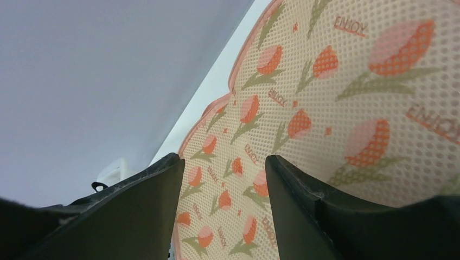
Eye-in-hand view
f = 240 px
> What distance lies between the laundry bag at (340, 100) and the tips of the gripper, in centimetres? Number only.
7.8
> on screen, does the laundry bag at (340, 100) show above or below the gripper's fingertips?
above
